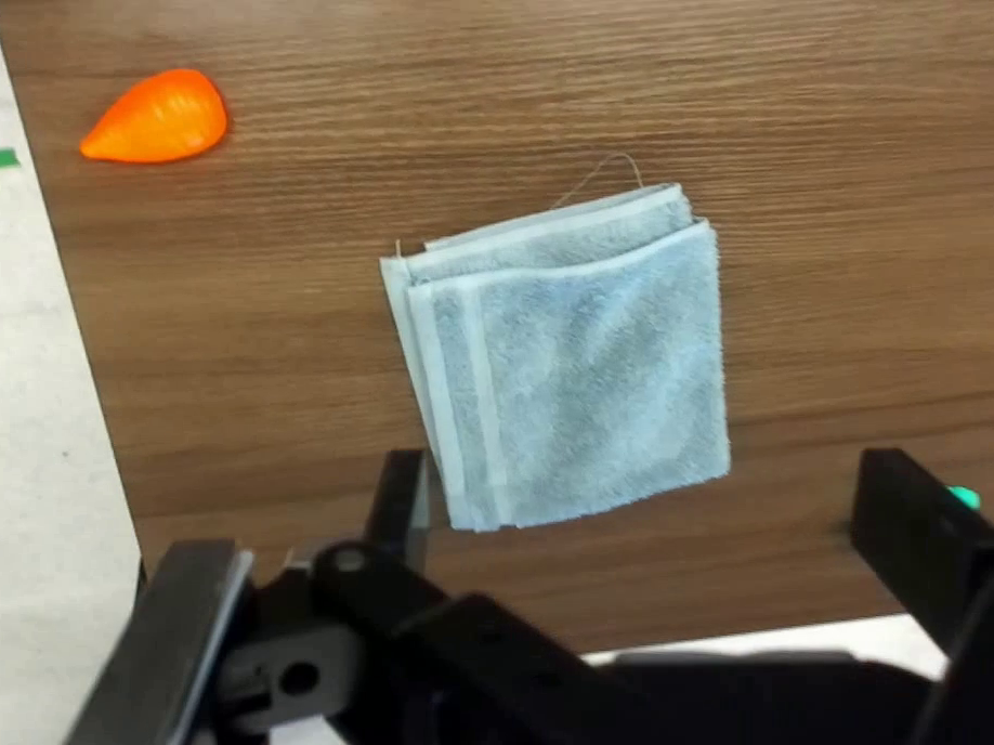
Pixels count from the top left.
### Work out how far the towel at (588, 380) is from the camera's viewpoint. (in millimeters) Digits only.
460

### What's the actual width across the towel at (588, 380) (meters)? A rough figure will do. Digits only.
0.18

